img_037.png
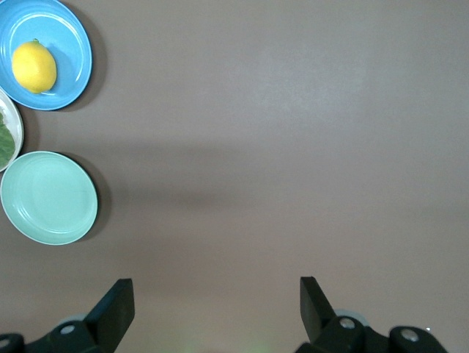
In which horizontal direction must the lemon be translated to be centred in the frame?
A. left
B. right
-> B.
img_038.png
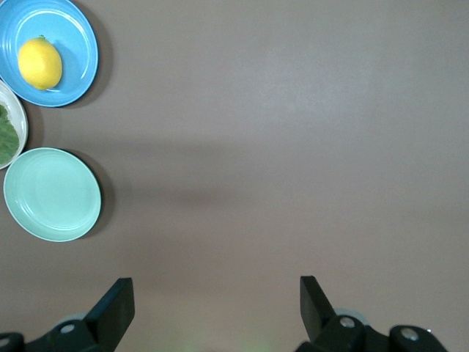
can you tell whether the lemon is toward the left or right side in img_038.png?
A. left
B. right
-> A.
